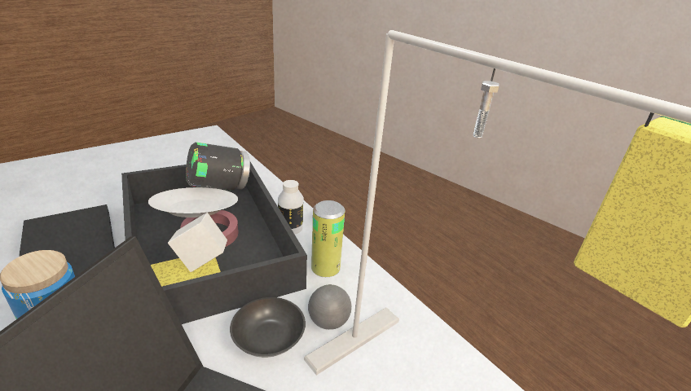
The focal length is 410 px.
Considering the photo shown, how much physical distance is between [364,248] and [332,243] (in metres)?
0.174

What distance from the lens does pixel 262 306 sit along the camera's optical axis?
25.01 inches

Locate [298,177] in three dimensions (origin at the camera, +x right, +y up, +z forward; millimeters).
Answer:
(-340, 127, 2968)

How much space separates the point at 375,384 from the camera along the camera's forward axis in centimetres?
55.7

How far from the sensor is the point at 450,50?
0.338m

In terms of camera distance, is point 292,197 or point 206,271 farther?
point 292,197

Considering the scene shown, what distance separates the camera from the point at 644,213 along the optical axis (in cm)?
26.1

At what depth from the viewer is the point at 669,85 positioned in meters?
2.027

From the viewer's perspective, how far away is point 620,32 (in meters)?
2.085

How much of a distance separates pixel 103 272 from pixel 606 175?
103.03 inches

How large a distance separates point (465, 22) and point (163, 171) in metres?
2.324

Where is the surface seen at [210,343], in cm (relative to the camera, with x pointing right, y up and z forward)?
(-19.6, -21.5, 59.4)

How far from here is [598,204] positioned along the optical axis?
2.440m

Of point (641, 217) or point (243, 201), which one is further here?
point (243, 201)

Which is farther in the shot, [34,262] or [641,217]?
[34,262]

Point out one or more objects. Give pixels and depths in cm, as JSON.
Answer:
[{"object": "plate", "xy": [193, 201], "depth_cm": 79.9}, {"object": "bolt", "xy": [485, 106], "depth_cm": 32.2}, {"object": "jar", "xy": [217, 167], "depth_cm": 79.4}, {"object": "bottle", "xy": [292, 205], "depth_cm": 79.1}]

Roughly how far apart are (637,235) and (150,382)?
0.501 metres

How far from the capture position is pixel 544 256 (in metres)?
2.378
